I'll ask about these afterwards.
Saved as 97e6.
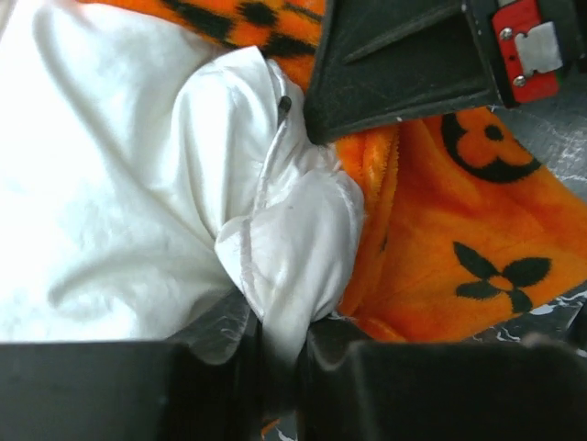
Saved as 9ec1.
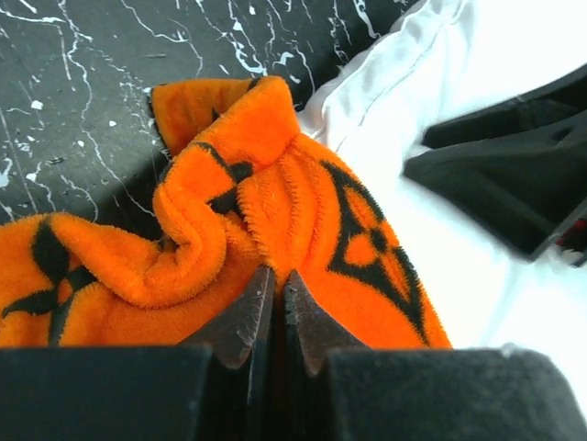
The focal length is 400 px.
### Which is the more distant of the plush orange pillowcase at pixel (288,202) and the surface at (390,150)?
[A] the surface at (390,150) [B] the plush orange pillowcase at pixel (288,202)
[A]

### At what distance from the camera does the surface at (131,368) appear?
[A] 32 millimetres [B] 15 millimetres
[A]

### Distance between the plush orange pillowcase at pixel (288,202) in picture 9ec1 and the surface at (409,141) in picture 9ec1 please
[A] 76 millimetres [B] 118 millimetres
[B]

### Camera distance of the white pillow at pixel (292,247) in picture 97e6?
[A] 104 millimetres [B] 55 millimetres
[A]

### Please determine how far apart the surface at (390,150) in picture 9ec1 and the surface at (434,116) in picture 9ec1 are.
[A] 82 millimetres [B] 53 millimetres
[B]

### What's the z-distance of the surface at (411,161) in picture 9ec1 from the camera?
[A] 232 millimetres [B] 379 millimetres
[A]

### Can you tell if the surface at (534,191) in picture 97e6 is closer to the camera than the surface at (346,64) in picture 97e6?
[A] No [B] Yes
[A]

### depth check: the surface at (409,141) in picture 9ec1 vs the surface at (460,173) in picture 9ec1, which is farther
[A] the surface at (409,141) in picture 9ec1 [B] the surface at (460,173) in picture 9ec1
[A]

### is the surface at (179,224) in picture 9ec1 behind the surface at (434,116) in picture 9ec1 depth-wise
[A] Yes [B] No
[B]

